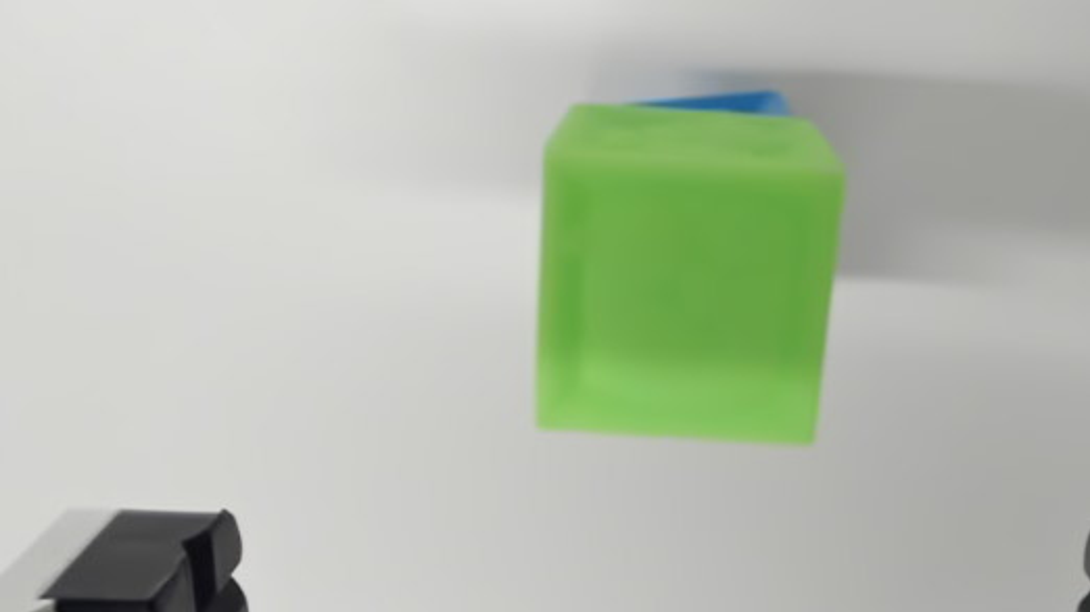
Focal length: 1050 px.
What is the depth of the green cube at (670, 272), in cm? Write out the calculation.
Physical size ≈ 5.3 cm
Opposite edges: (541, 264), (832, 282)
Size in the image = √((832 - 541)² + (282 - 264)²) = 292 px
Depth = focal length × physical size / size in the image = 1050 × 5.3 / 292 = 19.1 cm
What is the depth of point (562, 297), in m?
0.189
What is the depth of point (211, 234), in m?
0.297
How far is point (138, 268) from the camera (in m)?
0.300
